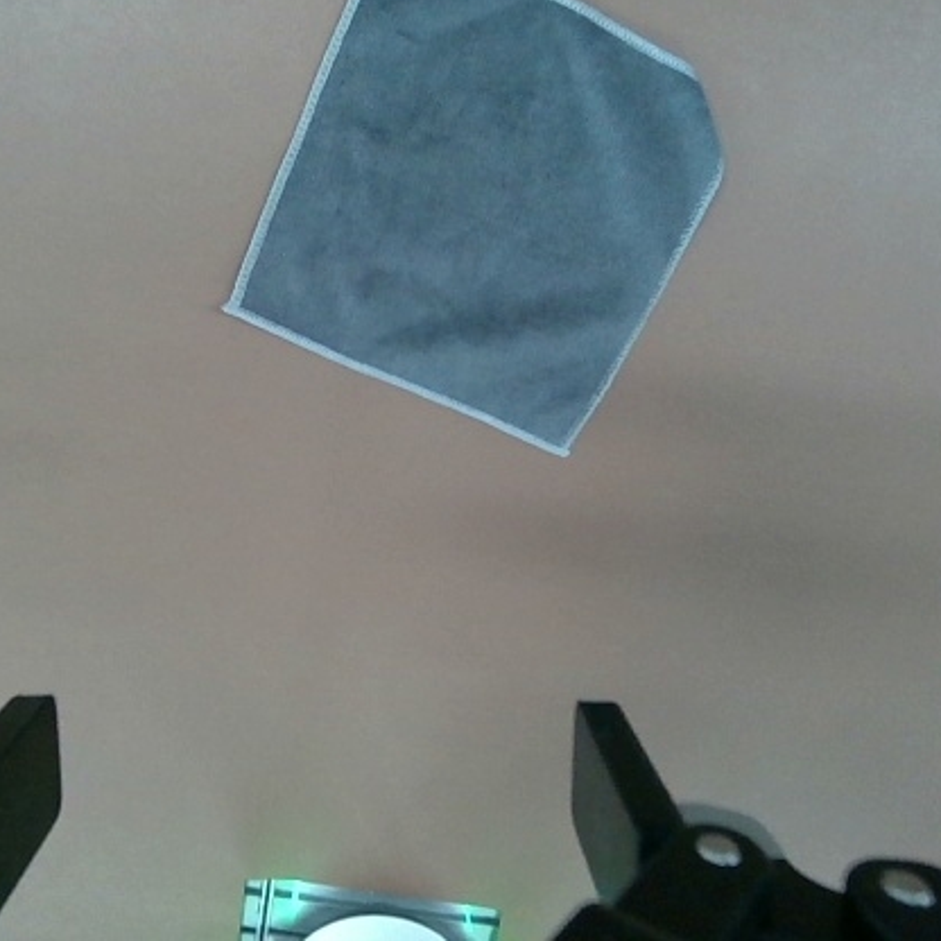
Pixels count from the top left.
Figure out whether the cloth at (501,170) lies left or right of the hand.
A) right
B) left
A
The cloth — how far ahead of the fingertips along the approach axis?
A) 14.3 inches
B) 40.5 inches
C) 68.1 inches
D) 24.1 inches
A
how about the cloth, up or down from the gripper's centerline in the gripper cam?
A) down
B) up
B
